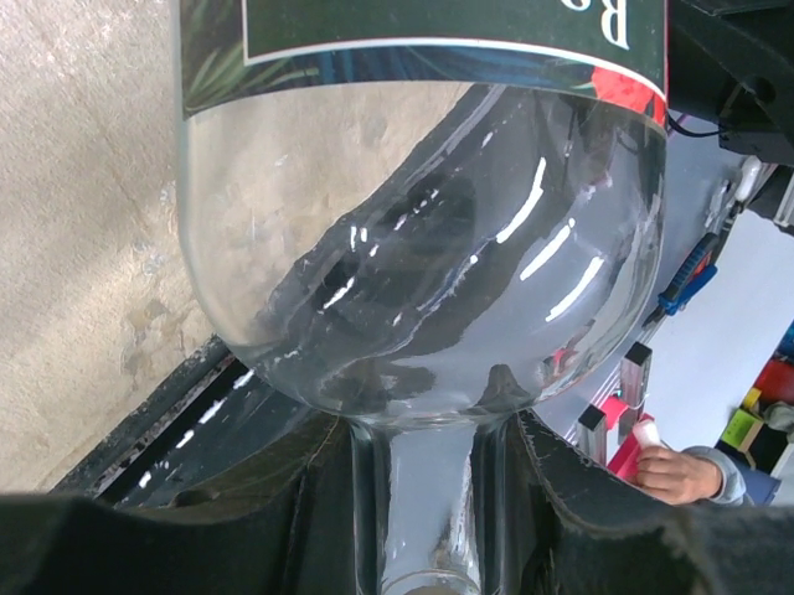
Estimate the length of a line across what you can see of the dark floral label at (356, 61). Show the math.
Real span: about 7.4 cm
Opposite edges: (181, 61), (664, 61)
Apparent span = 664 - 181 = 483 px
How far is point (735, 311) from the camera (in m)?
2.49
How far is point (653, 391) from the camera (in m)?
2.39
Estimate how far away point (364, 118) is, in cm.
6.9
